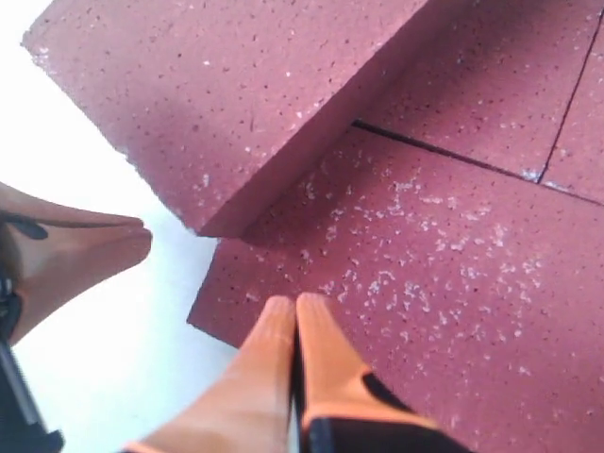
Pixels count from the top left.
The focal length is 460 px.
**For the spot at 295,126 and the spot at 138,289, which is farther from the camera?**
the spot at 138,289

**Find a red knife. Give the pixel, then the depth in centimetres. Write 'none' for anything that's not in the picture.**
none

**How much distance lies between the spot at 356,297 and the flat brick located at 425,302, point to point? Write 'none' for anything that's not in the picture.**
3.0 cm

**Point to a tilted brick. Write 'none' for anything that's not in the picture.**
237,94

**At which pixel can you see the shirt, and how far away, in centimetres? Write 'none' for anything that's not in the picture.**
none

